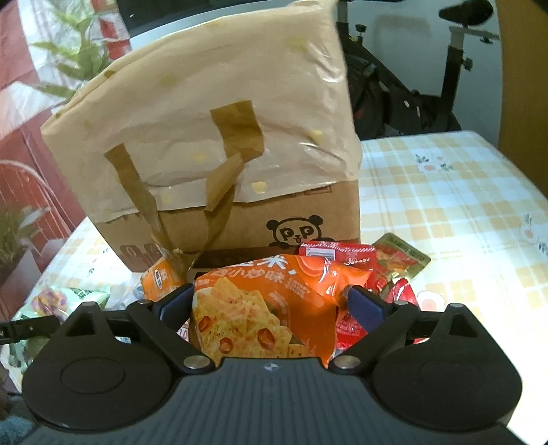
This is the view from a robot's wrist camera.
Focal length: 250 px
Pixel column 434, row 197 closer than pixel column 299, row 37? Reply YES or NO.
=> NO.
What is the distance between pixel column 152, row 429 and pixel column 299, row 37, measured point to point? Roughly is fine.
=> Approx. 0.16 m.
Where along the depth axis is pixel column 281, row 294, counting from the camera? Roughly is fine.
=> Approx. 0.12 m.
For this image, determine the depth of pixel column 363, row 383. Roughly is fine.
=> Approx. 0.05 m.
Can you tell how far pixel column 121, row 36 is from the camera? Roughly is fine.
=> Approx. 0.56 m.
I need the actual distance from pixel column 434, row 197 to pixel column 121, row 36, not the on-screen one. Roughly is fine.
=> Approx. 0.97 m.
